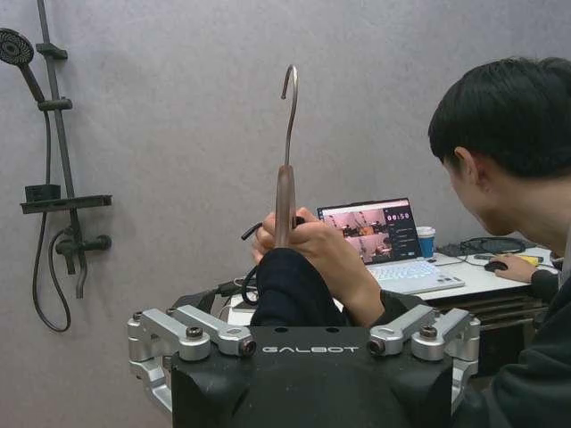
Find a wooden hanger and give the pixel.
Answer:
(284,203)

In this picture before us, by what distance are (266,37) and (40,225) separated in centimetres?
116.1

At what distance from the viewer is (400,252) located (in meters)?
1.256

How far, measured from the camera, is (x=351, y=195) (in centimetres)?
146.4

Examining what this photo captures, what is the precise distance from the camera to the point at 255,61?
1385 mm

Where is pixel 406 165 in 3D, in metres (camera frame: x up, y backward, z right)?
(0.215, -1.475, 0.527)

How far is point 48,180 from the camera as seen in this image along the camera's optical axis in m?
1.333

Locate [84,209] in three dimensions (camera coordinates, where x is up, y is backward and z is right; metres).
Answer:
(0.025, -1.372, -0.781)

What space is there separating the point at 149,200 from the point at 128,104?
38.0cm

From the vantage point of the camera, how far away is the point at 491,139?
0.484m

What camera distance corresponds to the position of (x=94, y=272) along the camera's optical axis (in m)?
1.394

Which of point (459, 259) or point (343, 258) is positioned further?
point (459, 259)

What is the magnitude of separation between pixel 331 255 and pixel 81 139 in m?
1.305

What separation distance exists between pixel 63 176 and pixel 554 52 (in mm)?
1899

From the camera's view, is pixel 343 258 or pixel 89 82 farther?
pixel 89 82

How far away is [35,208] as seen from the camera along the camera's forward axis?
1.236 metres

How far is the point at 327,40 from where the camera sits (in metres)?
1.403
